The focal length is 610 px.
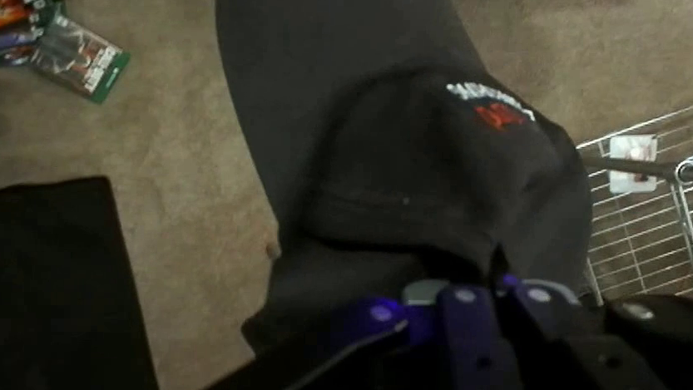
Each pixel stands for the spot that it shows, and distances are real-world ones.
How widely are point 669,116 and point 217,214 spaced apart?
3.642 feet

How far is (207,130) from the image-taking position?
1456 millimetres

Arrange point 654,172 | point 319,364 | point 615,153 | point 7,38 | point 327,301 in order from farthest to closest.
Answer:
point 7,38
point 615,153
point 654,172
point 327,301
point 319,364

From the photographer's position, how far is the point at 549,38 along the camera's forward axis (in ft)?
4.76

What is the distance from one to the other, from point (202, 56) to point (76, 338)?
2.244ft

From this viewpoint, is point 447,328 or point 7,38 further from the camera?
point 7,38

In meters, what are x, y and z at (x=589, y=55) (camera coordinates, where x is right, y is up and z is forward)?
(0.579, 0.333, 1.454)

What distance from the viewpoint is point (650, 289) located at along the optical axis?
1451 mm

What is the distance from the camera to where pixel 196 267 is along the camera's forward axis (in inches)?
58.25

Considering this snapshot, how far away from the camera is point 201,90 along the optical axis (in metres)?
1.45

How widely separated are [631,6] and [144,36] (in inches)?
45.15

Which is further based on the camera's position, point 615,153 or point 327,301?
point 615,153

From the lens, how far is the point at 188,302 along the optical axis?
4.878 feet

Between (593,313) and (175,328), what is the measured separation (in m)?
1.48

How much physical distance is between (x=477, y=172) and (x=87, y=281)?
1.24 m

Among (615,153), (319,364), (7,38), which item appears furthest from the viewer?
(7,38)

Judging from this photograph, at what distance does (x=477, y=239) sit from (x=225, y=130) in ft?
4.43

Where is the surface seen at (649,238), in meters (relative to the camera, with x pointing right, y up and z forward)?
(0.725, -0.104, 1.440)

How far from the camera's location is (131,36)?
1.44 m

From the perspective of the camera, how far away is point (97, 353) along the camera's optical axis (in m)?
1.22

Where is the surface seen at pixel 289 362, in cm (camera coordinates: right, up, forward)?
(-1.0, -2.9, 10.4)

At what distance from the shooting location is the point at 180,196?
146.7cm

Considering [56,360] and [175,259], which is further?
[175,259]
